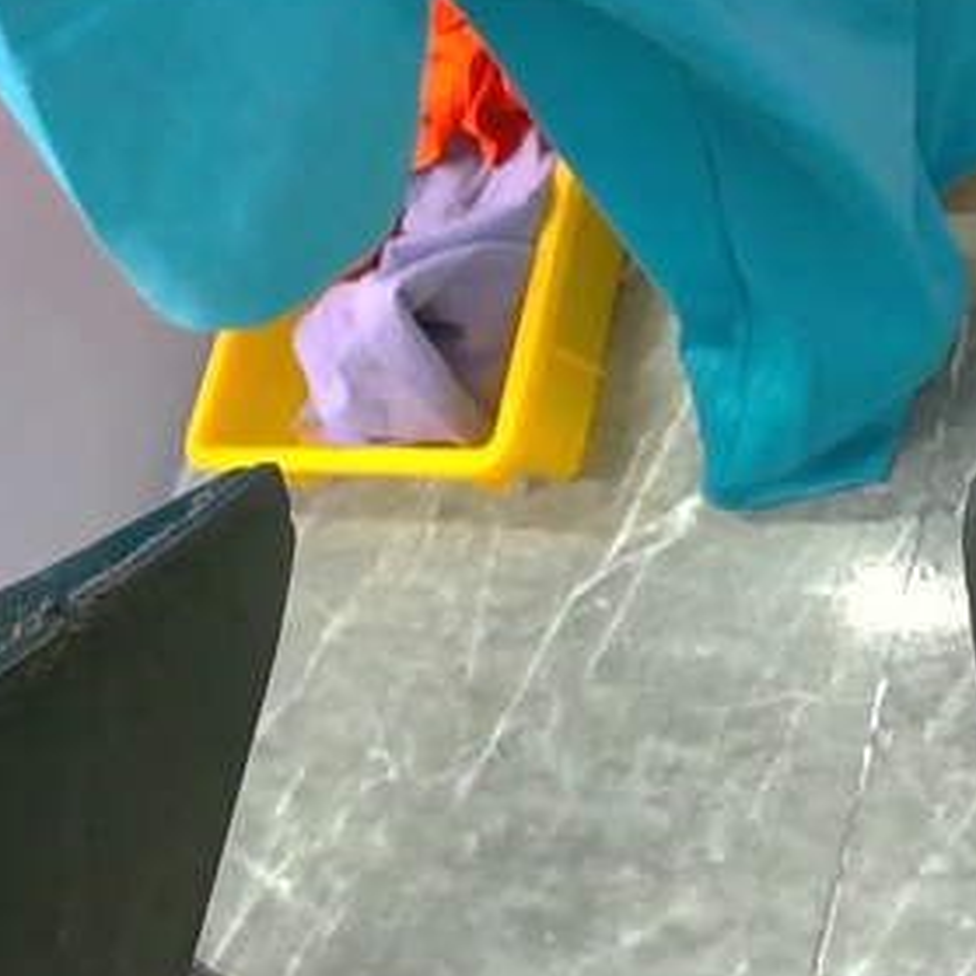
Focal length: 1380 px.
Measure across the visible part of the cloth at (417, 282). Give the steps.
Actual size ≈ 14.6 cm
Opposite edges: (379, 440), (449, 155)
Size in the image = √((449 - 379)² + (440 - 155)²) = 293 px
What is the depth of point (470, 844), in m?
0.598
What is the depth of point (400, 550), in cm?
69.5
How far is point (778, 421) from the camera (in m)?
0.501
